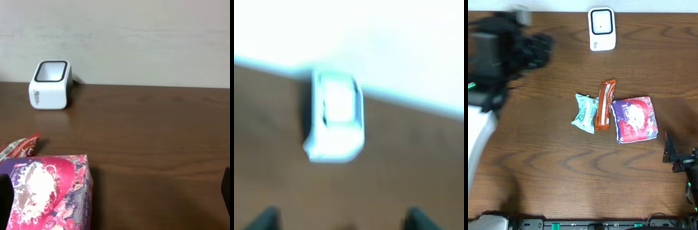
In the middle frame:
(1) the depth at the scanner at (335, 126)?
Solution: 18.0 inches
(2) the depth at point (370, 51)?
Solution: 21.2 inches
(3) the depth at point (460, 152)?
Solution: 27.7 inches
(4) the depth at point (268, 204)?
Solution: 16.1 inches
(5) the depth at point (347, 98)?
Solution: 19.0 inches
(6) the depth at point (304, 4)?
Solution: 17.0 inches
